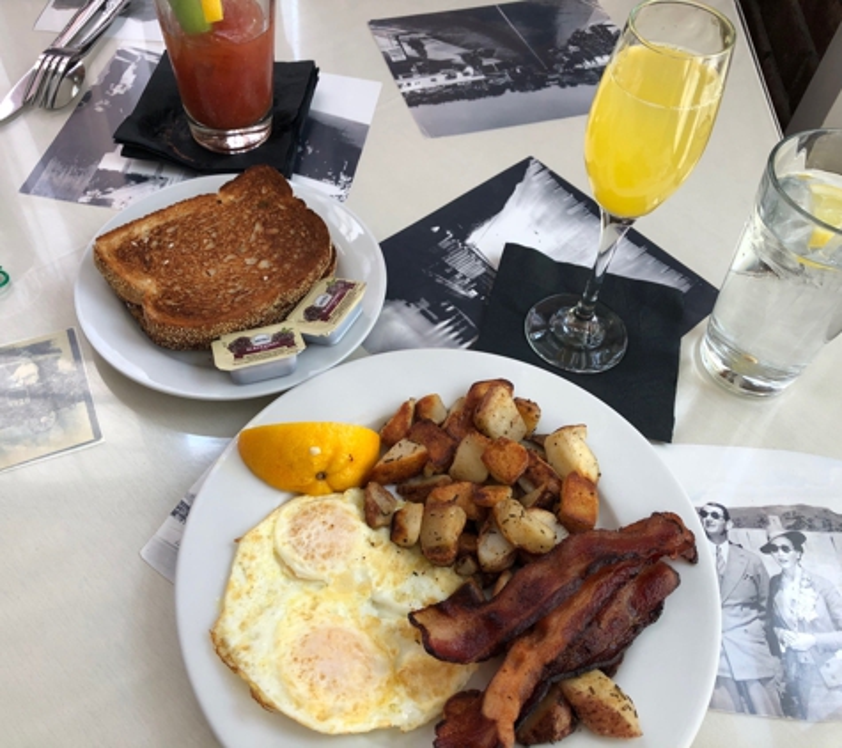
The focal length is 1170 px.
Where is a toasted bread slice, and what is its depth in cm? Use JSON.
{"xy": [217, 261], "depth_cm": 63.6}
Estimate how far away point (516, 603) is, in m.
0.493
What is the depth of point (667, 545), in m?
0.509
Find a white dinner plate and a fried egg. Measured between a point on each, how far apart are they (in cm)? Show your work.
White dinner plate: pixel (199, 366), depth ≈ 59.3 cm
Fried egg: pixel (334, 621), depth ≈ 49.8 cm
Difference in the image plane ≈ 13.3 cm
Depth difference = 59.3 - 49.8 = 9.5 cm
Distance = sqrt(difference in the image plane^2 + depth difference^2) = sqrt(13.3^2 + 9.5^2) = 16.3 cm
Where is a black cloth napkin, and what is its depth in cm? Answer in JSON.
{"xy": [621, 296], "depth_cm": 65.4}
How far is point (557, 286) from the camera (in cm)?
65.6
